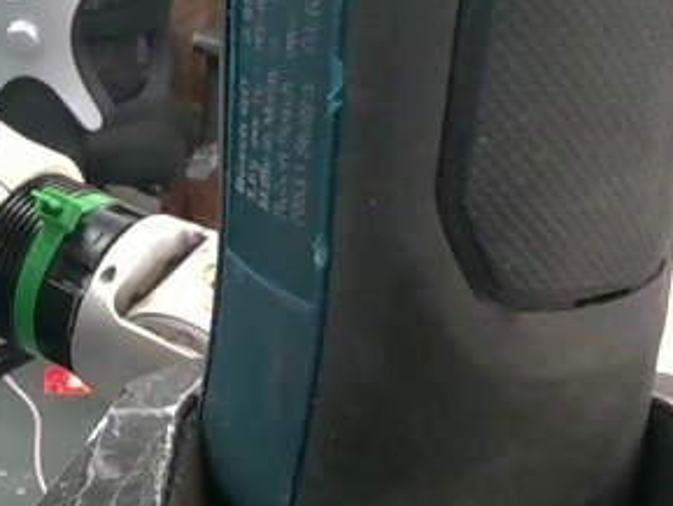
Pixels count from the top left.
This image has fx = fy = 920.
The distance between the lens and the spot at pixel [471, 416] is 6.4 cm.
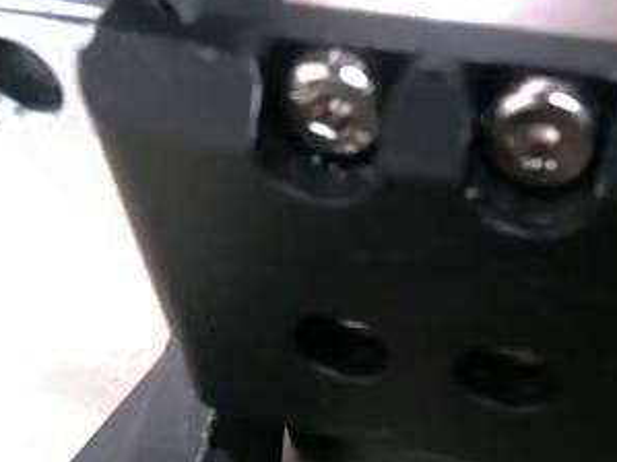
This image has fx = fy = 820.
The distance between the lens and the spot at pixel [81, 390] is 10.7 cm.
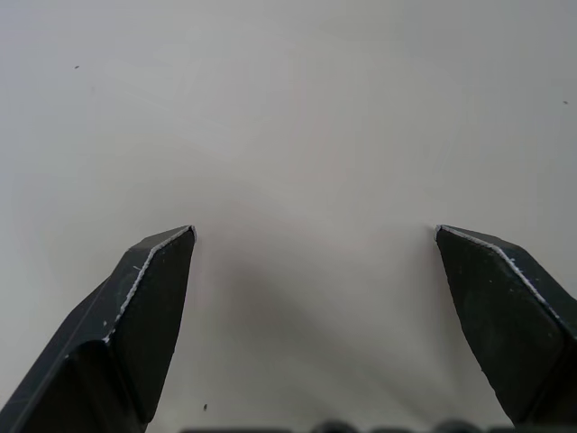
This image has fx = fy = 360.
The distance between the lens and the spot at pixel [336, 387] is 9.2 cm.
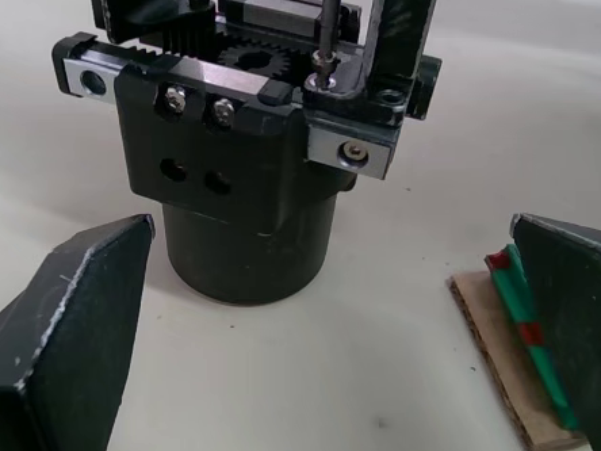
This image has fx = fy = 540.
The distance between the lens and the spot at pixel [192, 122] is 9.9 cm.
